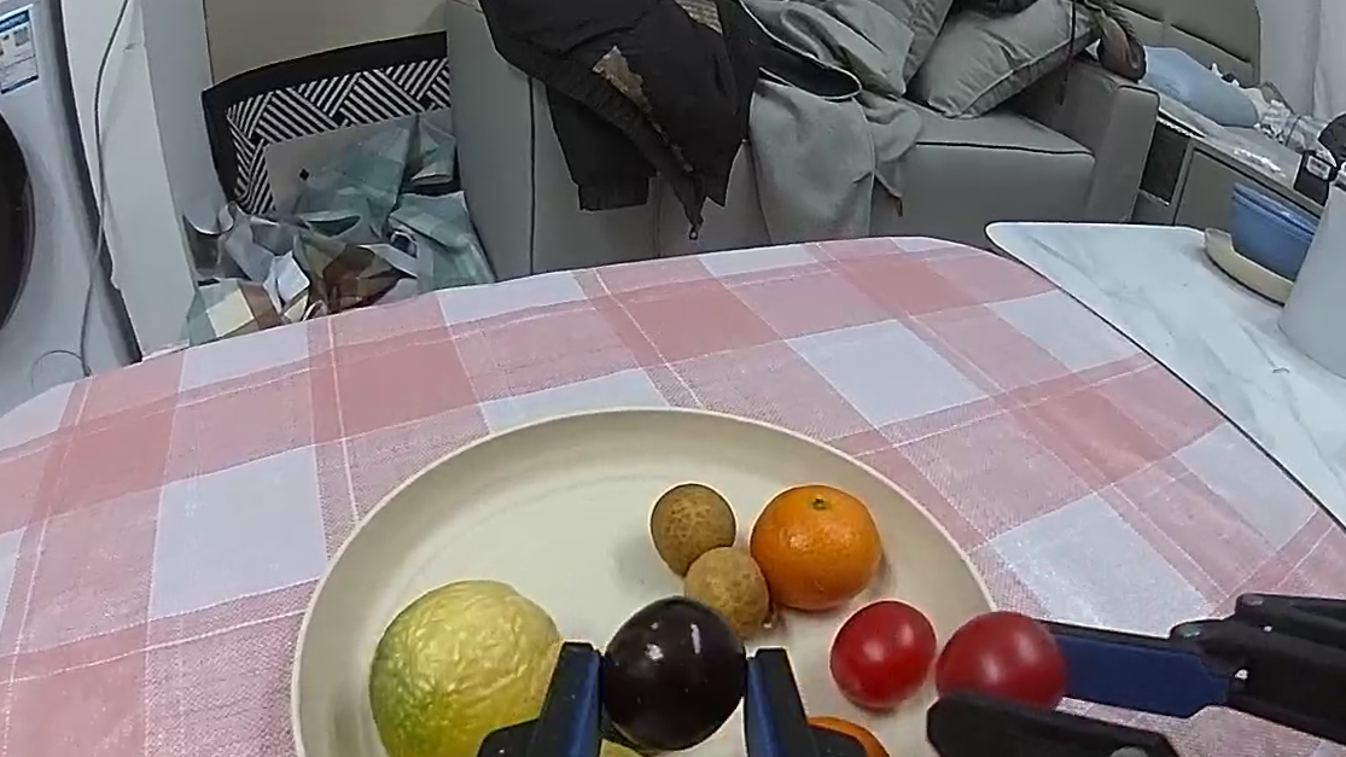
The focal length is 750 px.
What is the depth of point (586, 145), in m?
0.81
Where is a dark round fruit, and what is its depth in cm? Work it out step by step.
Location: (676, 664)
Edges: (613, 734), (725, 622)
Size in the image = √((725 - 613)² + (734 - 622)²) = 158 px
True size ≈ 2.6 cm
Distance = focal length · true size / size in the image = 750 · 2.6 / 158 = 12.3 cm
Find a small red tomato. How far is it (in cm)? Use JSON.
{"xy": [884, 647], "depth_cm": 18.9}
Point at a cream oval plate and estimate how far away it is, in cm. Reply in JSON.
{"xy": [548, 506], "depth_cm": 25.0}
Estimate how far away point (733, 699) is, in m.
0.12
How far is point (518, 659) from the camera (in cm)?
16.1
